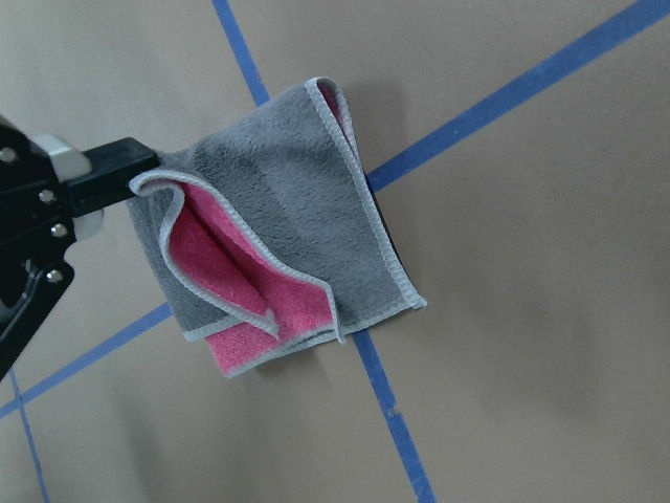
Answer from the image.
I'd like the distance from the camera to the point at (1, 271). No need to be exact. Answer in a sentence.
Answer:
The point at (1, 271) sits about 176 mm away.
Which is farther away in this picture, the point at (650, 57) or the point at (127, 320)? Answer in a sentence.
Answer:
The point at (127, 320) is the more distant one.
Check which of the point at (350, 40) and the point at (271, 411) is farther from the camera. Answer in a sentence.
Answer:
That would be the point at (271, 411).
